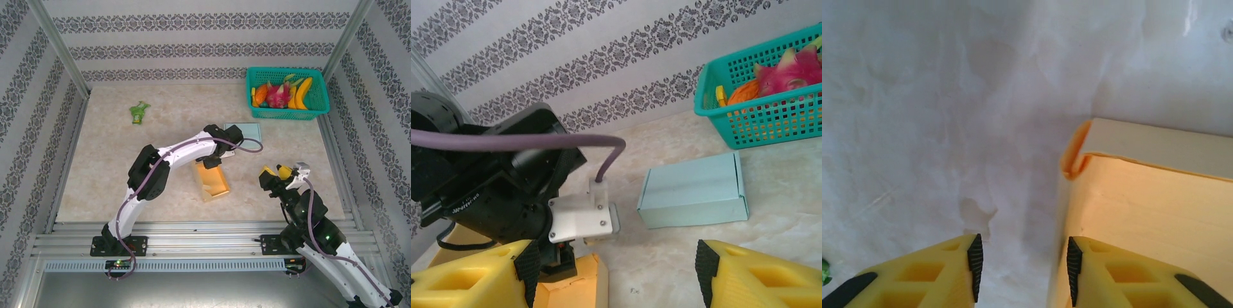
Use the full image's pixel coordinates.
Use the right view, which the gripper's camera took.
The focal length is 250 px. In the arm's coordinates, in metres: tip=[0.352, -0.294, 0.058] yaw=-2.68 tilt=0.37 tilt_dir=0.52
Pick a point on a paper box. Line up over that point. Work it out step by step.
Paper box: pixel (1142, 211)
Spot straight below the gripper: (1056, 184)
Error right in the image ≈ 0.042 m
Error up in the image ≈ -0.004 m
Image right, in the arm's axes = (cos(yaw), sin(yaw)) = (cos(-2.68), sin(-2.68)) = (-0.895, -0.445)
Image up, in the arm's axes = (-sin(yaw), cos(yaw)) = (0.445, -0.895)
Move = error right × image right + error up × image up = 0.042 × (-0.895, -0.445) + (-0.004) × (0.445, -0.895) = (-0.039, -0.015) m
Target = tip + move = (0.352, -0.294) + (-0.039, -0.015) = (0.313, -0.309) m
Distance to move = √((-0.039)² + (-0.015)²) = 0.042 m
Lined up before the move (within 0.02 m)? 0.042 ≥ 0.02, so no
